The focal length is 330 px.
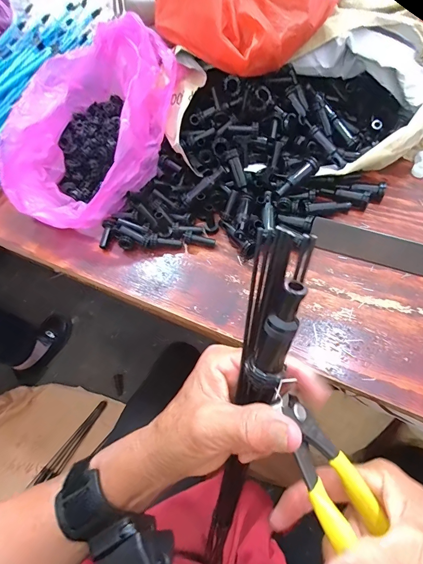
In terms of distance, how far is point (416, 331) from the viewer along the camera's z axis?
1.088 feet

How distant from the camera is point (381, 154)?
41.3cm

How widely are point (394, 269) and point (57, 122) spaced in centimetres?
47.5

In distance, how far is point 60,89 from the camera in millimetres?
471

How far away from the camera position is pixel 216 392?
8.51 inches

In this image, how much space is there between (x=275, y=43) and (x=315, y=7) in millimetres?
67

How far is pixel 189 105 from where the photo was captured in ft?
1.436

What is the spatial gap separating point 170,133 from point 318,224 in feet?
0.759

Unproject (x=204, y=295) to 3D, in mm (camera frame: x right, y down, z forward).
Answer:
(-5, 18, 395)

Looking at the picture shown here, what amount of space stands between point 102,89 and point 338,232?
1.370 feet

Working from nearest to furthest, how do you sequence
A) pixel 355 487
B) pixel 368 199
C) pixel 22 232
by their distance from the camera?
pixel 355 487
pixel 368 199
pixel 22 232

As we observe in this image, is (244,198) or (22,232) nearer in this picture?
(244,198)

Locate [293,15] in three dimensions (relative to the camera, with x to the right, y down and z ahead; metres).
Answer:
(0.097, -0.301, 0.380)

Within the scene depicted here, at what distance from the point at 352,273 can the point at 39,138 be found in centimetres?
42.2

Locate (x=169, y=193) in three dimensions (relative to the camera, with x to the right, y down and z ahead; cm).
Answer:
(-5.0, -11.4, 44.8)

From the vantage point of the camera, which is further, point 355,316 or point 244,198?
point 244,198

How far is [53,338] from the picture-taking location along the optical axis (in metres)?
1.158

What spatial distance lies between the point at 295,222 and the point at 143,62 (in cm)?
26.7

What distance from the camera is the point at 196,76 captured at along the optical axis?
44.3 centimetres

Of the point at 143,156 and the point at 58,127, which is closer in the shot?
the point at 143,156

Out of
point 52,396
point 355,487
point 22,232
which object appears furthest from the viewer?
point 52,396

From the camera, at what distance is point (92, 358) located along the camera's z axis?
1121 millimetres

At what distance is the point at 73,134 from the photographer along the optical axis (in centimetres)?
50.5
